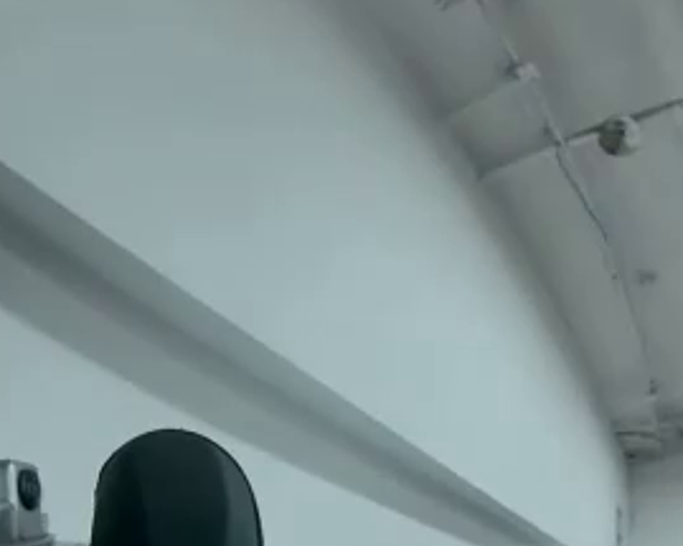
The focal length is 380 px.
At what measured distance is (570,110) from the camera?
71.65 inches

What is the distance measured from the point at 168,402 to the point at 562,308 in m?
2.501

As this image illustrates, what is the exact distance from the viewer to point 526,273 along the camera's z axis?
82.89 inches

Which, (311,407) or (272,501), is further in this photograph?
(311,407)

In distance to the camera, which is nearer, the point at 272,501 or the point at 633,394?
the point at 272,501

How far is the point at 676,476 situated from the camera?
2.692m

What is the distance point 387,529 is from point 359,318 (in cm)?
63.0

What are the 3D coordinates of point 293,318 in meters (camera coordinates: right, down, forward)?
(-0.108, 0.098, 0.869)

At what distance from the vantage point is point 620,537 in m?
2.302

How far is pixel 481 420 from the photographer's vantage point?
1243mm

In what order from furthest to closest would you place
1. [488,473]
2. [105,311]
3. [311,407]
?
[488,473] > [311,407] > [105,311]

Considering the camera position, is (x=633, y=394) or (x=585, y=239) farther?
(x=633, y=394)

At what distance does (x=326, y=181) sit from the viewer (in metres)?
1.128

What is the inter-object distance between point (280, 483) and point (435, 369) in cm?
60.3

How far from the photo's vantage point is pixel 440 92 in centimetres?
182.7

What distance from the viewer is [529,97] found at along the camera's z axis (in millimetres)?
1684

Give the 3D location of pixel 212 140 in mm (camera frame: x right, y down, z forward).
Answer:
(-288, -302, 907)

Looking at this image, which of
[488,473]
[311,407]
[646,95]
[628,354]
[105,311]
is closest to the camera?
[105,311]

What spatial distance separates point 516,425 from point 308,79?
1509 millimetres

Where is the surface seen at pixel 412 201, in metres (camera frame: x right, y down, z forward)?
(0.246, -0.259, 1.417)

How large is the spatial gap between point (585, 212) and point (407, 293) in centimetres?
142.6

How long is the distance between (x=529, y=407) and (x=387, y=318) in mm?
1018

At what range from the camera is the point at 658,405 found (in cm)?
270.7
